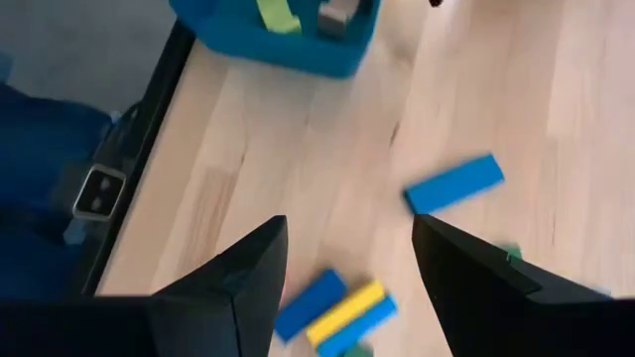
camera depth of the point at (169, 227):
0.307 metres
lens-to-point at (523, 168) distance:
0.313 metres
the point at (351, 248) distance from lens:
0.299 metres
